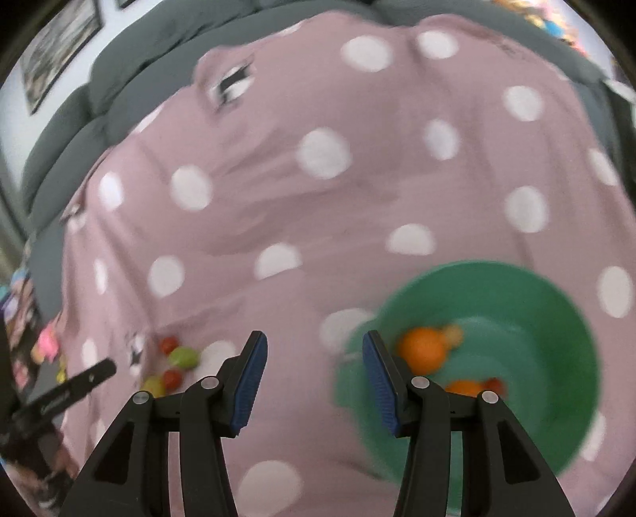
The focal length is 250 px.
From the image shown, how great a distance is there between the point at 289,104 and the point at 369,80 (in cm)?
11.5

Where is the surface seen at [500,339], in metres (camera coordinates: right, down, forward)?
(0.183, 0.067, 0.189)

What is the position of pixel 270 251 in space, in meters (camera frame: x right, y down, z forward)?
(-0.072, -0.033, 0.377)

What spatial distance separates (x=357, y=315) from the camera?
0.846 ft

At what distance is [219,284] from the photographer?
0.359 meters

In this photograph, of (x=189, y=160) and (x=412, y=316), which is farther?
(x=189, y=160)

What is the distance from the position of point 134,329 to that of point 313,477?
1.207ft

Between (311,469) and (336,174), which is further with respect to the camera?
(336,174)

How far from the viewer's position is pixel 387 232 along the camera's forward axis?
356 millimetres

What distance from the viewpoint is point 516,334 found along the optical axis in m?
0.180

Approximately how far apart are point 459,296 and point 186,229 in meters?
0.379

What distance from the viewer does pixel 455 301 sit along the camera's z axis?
20.6 cm

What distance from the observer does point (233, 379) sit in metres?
0.078

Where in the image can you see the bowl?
[556,302]

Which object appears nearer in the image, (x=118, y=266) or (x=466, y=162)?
(x=466, y=162)

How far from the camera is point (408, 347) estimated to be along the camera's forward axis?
0.632 ft

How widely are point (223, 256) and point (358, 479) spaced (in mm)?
355

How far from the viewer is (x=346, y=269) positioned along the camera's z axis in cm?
32.5
